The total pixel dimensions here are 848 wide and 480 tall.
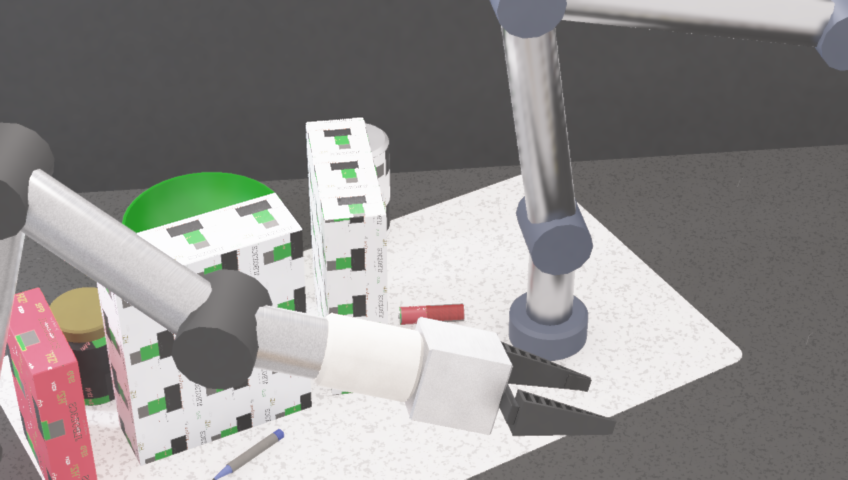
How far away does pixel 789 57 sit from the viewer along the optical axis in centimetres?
212.6

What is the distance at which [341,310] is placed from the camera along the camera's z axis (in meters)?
1.523

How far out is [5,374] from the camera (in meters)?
1.610

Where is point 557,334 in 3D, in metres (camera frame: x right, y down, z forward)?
(0.129, 0.091, 1.605)

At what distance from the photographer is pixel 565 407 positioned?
1.168 m

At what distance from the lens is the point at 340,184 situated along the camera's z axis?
1499mm

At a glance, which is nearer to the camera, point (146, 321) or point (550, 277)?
point (146, 321)

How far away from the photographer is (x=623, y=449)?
153.1 centimetres

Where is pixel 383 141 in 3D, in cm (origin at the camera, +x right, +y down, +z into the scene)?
(-4.2, -10.1, 171.0)

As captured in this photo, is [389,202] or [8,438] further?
[389,202]

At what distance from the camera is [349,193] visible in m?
1.488

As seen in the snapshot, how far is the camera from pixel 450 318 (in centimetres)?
166.1

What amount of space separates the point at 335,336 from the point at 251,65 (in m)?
0.953

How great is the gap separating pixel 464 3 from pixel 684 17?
2.011 ft

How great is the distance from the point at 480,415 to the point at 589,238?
40.5 cm

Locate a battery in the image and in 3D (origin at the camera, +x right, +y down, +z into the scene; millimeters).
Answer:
(432, 312), at (8, 72, 1659)

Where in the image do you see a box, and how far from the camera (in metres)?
(346,223), 1.463 metres

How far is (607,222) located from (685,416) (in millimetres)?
306

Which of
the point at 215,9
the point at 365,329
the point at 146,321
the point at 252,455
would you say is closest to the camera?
the point at 365,329
